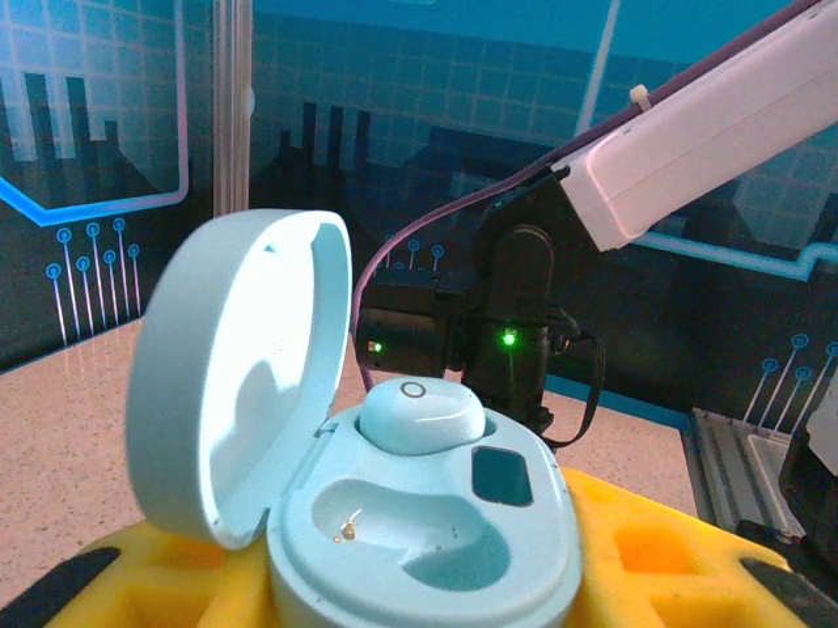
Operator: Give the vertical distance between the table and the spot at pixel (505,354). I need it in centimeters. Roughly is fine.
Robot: 19 cm
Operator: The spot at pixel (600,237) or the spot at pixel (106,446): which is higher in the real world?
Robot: the spot at pixel (600,237)
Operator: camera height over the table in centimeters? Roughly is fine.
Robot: 33 cm
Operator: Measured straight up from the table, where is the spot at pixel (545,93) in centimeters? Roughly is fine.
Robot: 35 cm
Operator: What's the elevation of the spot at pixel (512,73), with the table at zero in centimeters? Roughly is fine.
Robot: 37 cm
